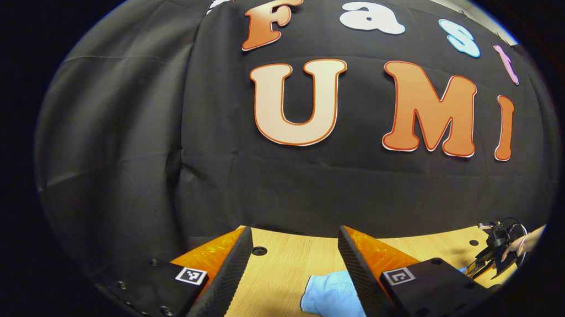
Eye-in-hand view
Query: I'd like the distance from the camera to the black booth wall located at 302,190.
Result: Approx. 57.2 cm.
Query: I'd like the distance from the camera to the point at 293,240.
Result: Approx. 57.0 cm.
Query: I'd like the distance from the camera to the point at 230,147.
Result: Approx. 62.8 cm.
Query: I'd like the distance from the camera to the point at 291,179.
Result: Approx. 57.6 cm.
